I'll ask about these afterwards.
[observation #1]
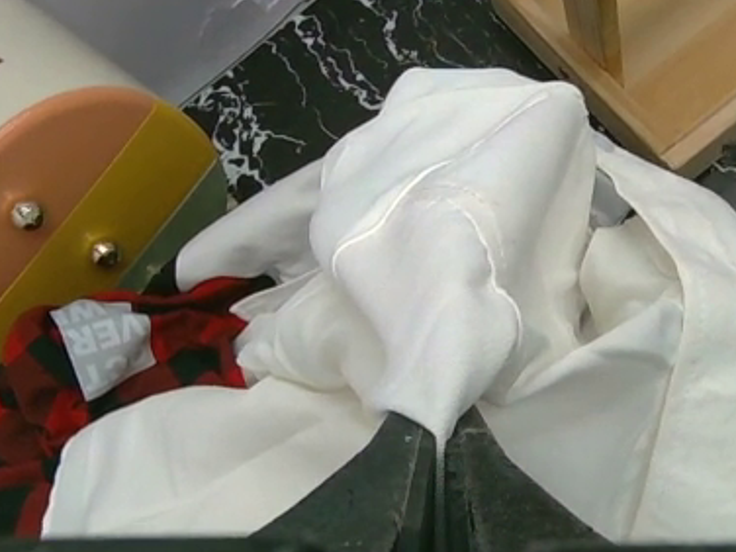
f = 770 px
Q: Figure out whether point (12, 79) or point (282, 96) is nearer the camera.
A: point (12, 79)
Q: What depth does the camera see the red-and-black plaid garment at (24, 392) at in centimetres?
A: 46.9
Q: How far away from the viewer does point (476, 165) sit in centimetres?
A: 17.2
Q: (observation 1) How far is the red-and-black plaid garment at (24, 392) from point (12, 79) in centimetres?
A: 19.8
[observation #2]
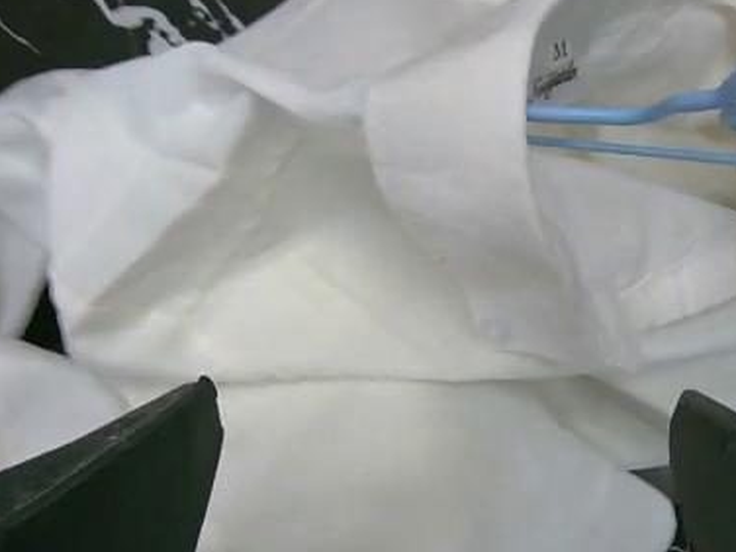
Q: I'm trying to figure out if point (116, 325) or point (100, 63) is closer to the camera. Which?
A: point (116, 325)
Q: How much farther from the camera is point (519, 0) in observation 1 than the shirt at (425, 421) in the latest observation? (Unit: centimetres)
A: 36.2
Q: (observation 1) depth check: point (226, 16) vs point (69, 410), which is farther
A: point (226, 16)
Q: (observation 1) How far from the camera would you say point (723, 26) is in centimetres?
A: 60.4
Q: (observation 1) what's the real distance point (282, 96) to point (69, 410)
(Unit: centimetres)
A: 37.1
